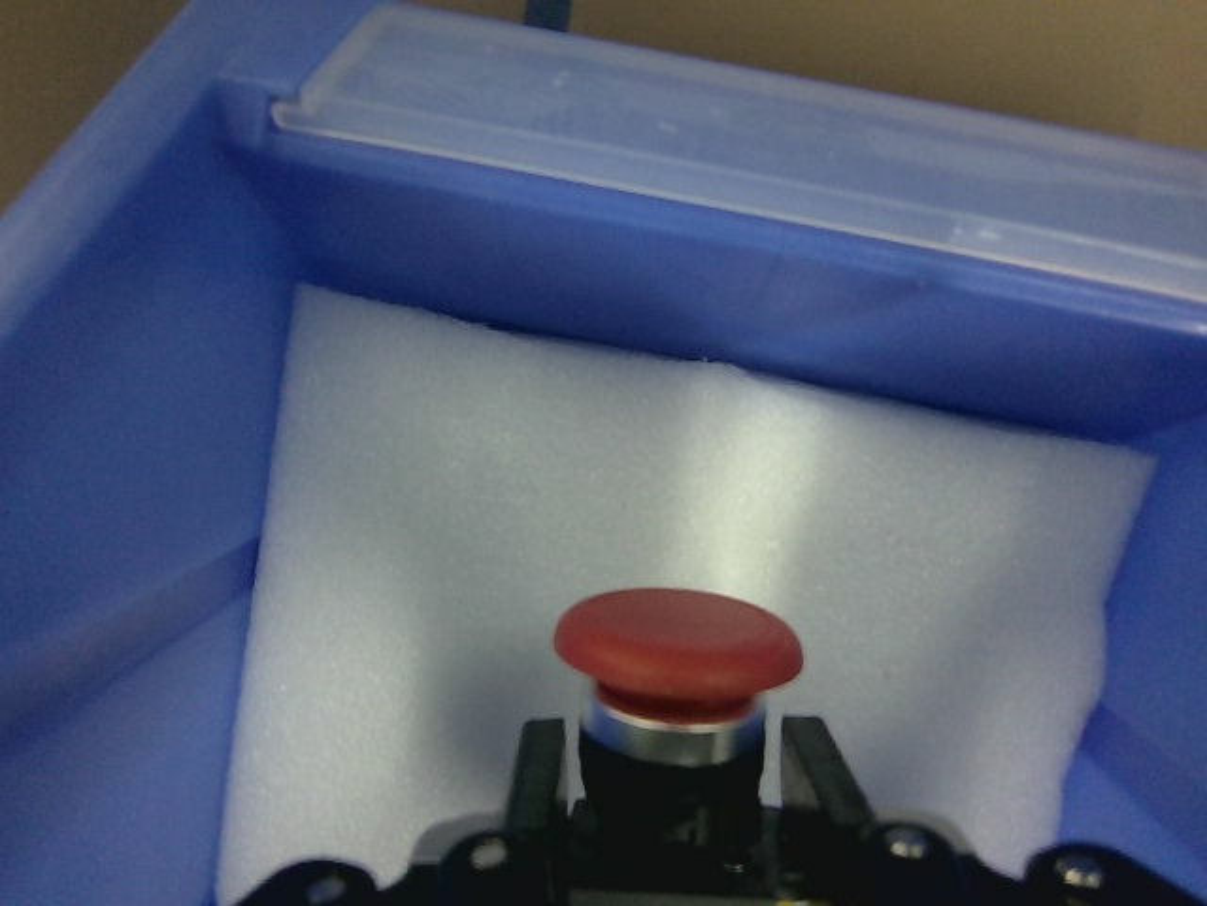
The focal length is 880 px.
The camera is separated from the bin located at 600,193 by 133 millimeters.
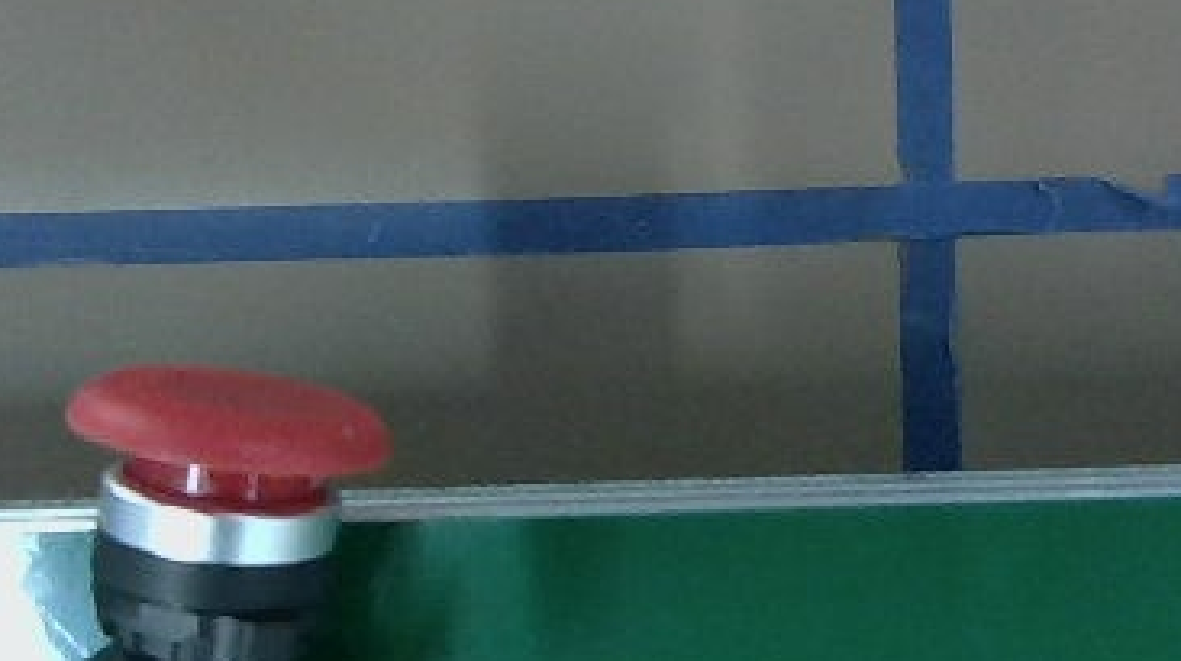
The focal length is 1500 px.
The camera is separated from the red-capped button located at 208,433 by 194 millimeters.
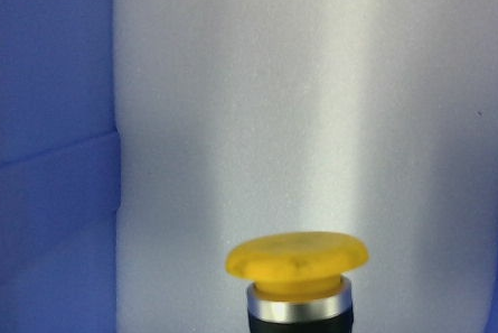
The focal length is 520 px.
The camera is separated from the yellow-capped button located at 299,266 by 142 millimeters.
